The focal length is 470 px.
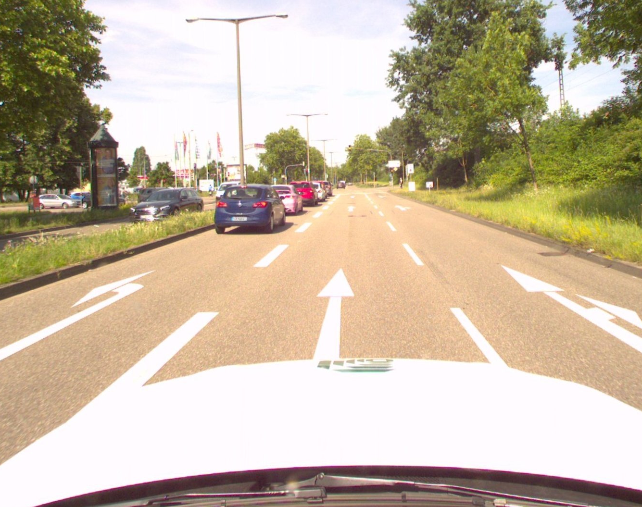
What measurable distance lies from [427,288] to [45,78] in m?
17.7

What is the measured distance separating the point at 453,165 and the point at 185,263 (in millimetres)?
48546

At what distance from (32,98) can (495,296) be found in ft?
68.1

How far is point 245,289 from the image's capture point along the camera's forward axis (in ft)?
22.7

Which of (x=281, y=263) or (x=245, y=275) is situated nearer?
(x=245, y=275)

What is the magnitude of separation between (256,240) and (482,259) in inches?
239

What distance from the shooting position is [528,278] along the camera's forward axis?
22.9ft

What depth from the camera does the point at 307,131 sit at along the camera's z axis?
58196mm

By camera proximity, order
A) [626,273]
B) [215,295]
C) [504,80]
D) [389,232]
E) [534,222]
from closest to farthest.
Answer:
[215,295]
[626,273]
[534,222]
[389,232]
[504,80]

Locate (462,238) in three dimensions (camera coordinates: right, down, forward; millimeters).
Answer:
(3687, -391, 11909)

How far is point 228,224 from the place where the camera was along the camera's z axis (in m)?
13.8

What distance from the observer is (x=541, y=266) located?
7.84m

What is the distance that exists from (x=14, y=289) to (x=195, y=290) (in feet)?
8.14

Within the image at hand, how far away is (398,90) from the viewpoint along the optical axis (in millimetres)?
42693

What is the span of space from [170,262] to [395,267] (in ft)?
14.2

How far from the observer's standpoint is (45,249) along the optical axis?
8.62 meters

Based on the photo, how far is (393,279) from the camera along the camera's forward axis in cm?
726

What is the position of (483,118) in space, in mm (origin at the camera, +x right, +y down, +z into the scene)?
(7189, -5872, 19571)

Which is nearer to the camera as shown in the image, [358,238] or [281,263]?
[281,263]

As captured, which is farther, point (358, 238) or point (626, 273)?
point (358, 238)

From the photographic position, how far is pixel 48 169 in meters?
74.8

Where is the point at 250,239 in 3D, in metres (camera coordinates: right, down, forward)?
(-1.85, -0.41, 12.71)

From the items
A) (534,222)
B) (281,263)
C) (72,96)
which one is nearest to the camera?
(281,263)
